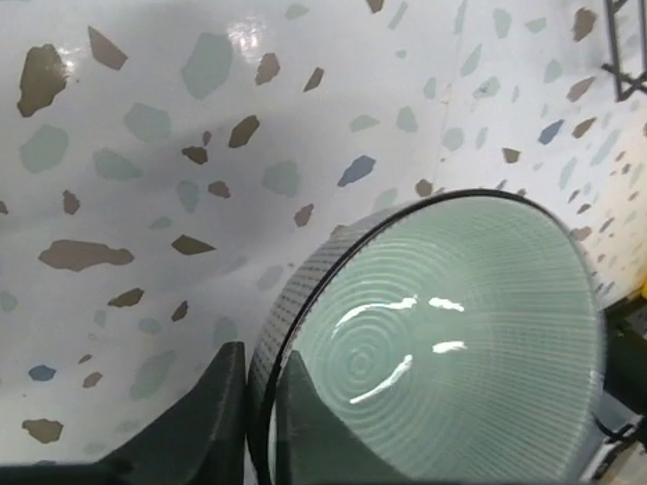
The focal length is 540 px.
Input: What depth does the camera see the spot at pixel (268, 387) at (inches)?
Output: 4.3 inches
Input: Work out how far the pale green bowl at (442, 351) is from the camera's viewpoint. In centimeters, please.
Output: 18.4 centimeters
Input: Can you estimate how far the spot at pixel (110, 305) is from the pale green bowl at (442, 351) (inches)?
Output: 4.8 inches
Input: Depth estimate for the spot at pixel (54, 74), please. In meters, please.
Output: 0.147 meters
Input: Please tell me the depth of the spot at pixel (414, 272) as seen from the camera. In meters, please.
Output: 0.172 meters
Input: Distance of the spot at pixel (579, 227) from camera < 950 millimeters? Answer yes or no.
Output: yes
